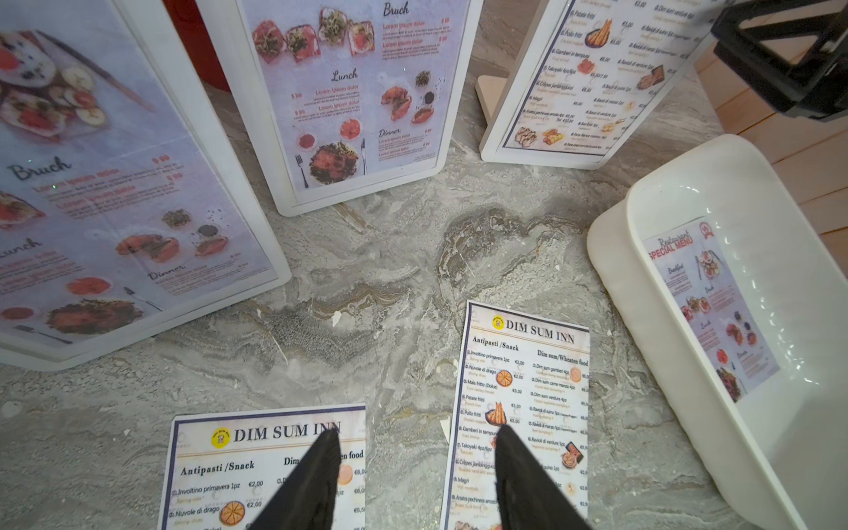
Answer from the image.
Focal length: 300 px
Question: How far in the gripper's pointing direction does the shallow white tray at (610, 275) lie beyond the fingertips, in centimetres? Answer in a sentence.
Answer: Along where the gripper points, the separation between its tips and the shallow white tray at (610, 275) is 20.8 centimetres.

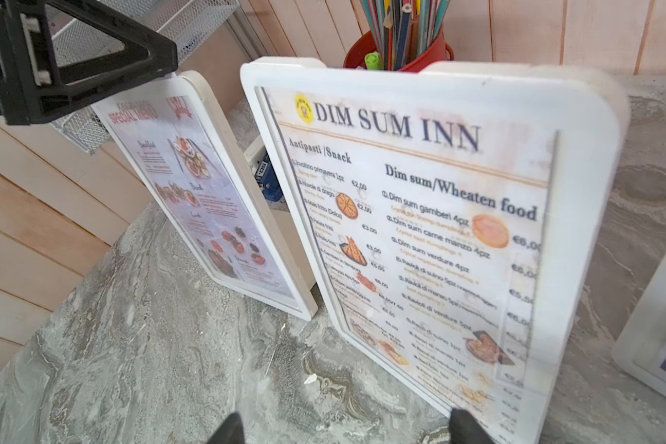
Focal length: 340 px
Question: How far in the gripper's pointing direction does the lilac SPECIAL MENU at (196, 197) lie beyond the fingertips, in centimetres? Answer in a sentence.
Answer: Along where the gripper points, the separation between its tips and the lilac SPECIAL MENU at (196, 197) is 21.9 centimetres.

